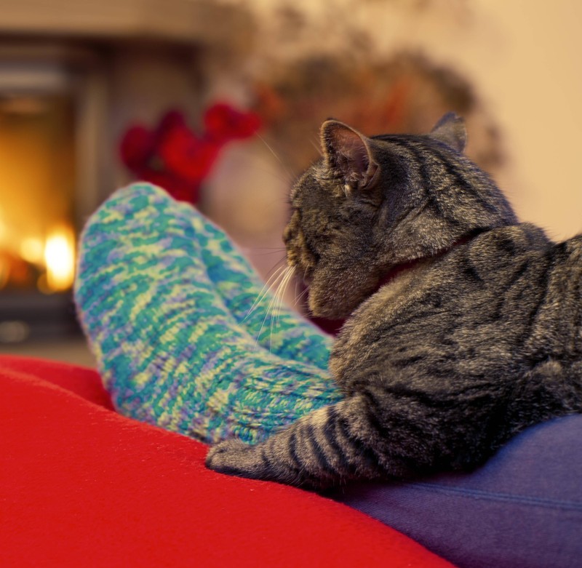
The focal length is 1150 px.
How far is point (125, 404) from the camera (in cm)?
77.6
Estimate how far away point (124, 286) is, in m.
0.810
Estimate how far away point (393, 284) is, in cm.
68.0
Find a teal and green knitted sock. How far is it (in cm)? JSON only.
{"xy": [182, 328], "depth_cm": 76.9}
